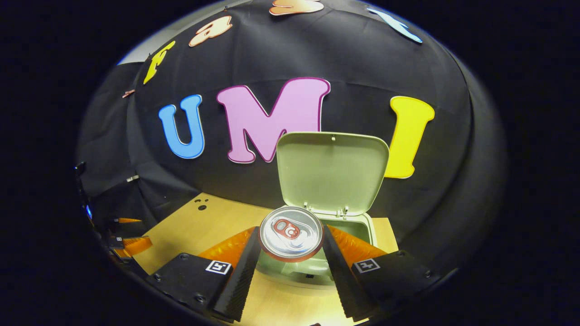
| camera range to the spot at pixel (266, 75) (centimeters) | 32.1 |
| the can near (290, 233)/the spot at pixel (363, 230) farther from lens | spot at pixel (363, 230) |
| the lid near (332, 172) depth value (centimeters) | 24.7 |
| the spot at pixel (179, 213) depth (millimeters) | 620 |
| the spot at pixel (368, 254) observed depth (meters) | 0.078 |
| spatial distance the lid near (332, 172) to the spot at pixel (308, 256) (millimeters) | 171 |
